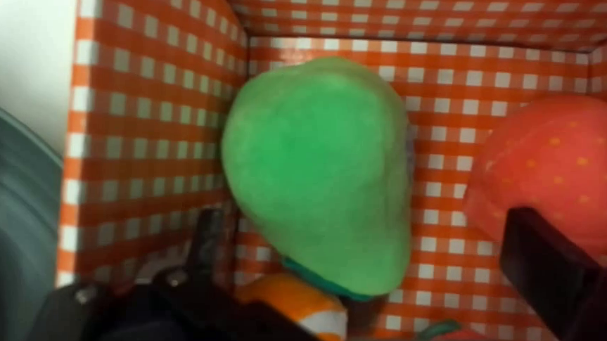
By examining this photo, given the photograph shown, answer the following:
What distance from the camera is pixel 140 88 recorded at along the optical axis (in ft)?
0.41

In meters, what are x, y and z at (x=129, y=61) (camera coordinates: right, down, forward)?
(-0.041, -0.026, 0.119)

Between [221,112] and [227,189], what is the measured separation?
0.03m

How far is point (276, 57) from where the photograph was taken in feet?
0.67

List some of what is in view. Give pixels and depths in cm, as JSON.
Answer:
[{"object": "pear", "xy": [318, 165], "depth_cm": 15.0}, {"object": "strawberry", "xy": [570, 171], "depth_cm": 16.0}, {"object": "orange-and-white toy", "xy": [296, 301], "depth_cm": 17.4}]

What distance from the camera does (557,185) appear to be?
16.0 centimetres

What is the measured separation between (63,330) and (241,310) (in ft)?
0.11

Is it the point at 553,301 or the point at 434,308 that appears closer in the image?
the point at 553,301

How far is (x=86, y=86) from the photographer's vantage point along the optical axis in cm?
10.5

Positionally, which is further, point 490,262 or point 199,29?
point 490,262

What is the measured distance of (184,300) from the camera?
4.16 inches

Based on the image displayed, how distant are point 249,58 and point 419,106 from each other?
0.226ft

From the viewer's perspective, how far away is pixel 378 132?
0.15m

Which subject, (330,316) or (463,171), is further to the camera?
(463,171)

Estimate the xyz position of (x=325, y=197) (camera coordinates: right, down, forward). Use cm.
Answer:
(0.6, 0.8, 15.1)

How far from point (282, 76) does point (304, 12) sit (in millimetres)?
29

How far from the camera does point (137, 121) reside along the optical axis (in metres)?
0.13

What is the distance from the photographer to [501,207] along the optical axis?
169 millimetres
